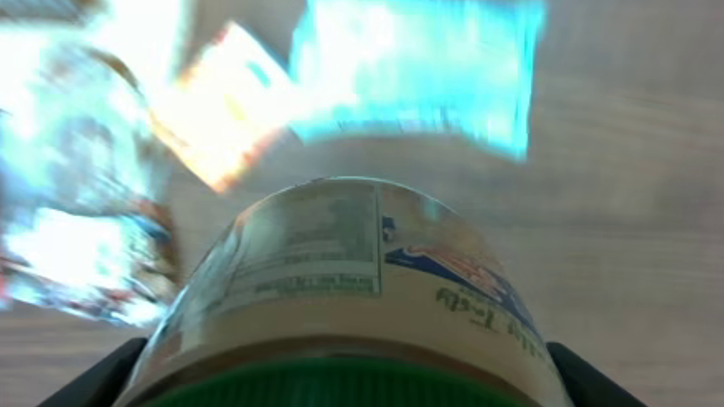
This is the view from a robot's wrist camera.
Query: What's the distance to the spot at (441, 43) from the camera position?
Result: 29.1 centimetres
Query: What distance is the spot at (714, 279) from the camera at?
Result: 31.7 centimetres
Query: So how far away from us is the spot at (581, 302) in this picture?
Result: 32.3 centimetres
Query: Give me the direct distance from the spot at (221, 4) to the spot at (581, 302).
Result: 27.1 centimetres
Query: Quick one: depth of the spot at (421, 22)?
Result: 28.9 centimetres
Query: From the spot at (533, 144), how far is the spot at (421, 22)?
Result: 9.3 centimetres
Query: depth of the spot at (221, 4)
Result: 29.0 centimetres
